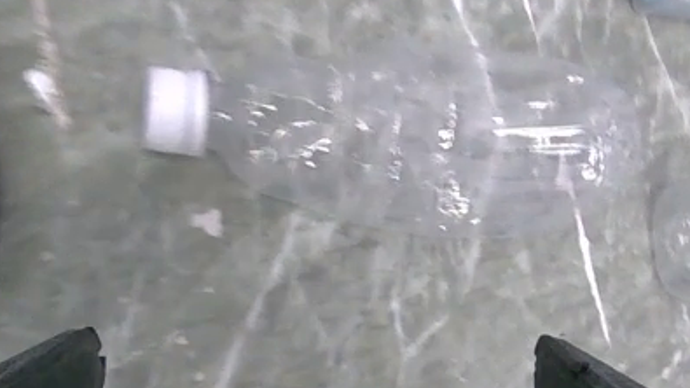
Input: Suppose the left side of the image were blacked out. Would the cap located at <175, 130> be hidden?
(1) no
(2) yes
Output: (2) yes
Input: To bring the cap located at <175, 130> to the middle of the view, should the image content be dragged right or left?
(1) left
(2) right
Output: (2) right
